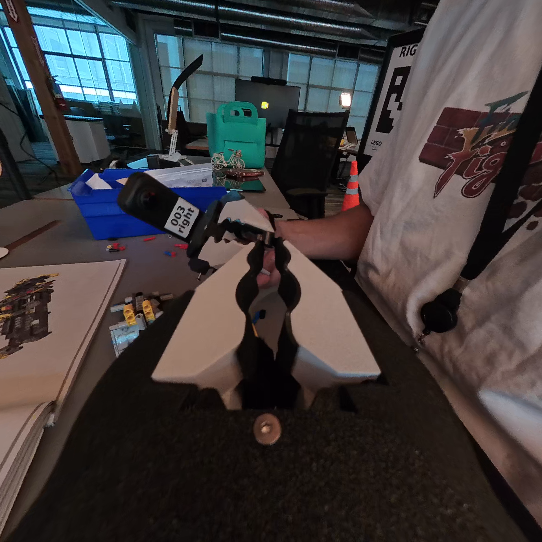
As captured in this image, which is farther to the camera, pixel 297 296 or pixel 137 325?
pixel 137 325

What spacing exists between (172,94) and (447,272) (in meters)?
1.554

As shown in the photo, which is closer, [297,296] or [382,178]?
[297,296]

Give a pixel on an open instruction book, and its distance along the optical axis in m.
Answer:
(44, 308), 0.293 m

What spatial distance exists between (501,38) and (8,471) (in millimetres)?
471

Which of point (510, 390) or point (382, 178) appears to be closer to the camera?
point (510, 390)

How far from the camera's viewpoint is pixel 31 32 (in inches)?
111.37

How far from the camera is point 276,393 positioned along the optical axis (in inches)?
8.83

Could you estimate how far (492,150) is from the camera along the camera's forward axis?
7.14 inches

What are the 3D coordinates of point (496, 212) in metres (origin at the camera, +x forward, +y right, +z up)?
(0.176, 0.174, 0.045)

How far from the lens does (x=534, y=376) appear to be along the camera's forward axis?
0.521 ft

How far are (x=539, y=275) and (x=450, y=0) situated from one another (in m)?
0.282

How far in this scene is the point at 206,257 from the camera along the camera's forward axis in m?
0.210

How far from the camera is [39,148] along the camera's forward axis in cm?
434.6

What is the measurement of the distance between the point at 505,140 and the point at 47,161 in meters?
6.050

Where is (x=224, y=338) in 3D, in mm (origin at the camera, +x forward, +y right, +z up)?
(75, -15, -22)

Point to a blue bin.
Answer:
(114, 207)

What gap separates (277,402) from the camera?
8.53 inches

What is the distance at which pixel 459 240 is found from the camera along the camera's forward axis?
0.674 ft
